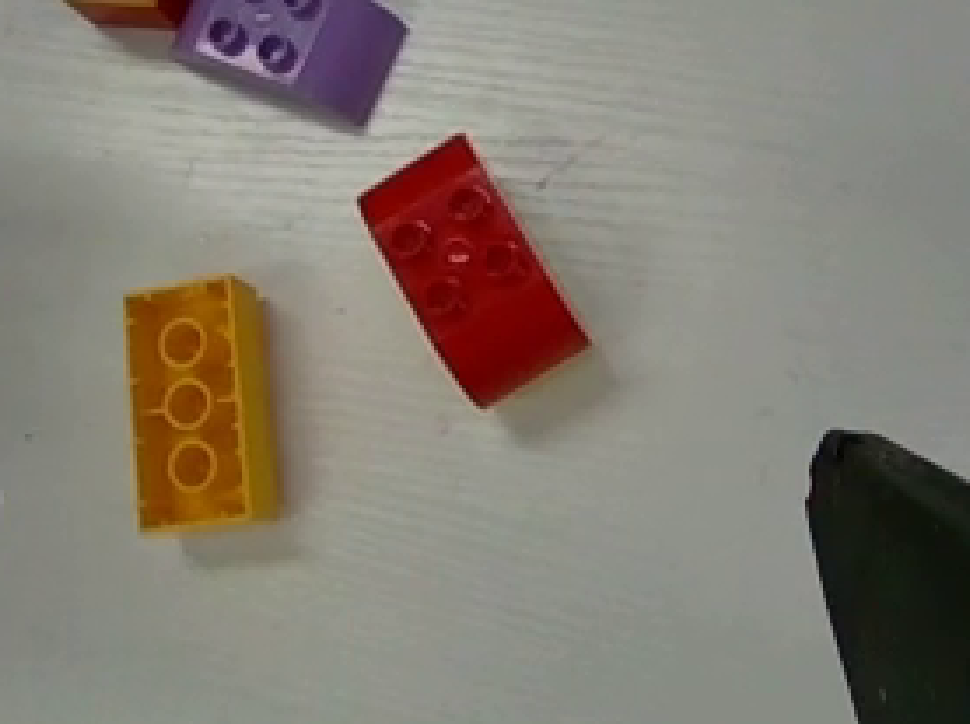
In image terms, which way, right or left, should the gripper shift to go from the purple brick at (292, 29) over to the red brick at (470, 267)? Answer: right
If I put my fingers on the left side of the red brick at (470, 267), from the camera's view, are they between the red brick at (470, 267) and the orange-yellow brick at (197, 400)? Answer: yes
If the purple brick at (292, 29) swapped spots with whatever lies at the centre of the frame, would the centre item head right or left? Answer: left
